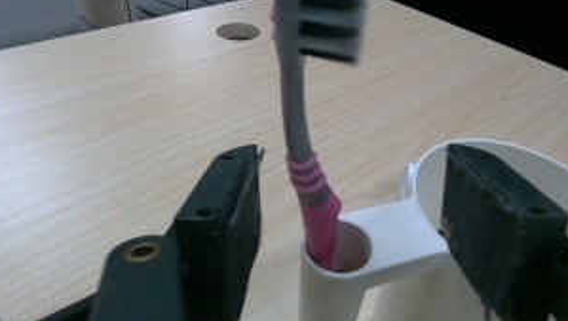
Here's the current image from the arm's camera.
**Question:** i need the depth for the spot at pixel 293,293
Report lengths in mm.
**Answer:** Its depth is about 219 mm.

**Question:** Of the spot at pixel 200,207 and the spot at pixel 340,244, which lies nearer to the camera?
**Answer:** Looks like the spot at pixel 200,207.

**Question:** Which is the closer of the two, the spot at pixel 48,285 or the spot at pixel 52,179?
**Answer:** The spot at pixel 48,285, by the look of it.

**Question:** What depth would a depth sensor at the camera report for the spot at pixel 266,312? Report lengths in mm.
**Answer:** 211 mm or so.

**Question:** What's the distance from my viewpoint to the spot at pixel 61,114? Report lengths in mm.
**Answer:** Roughly 337 mm from the viewpoint.

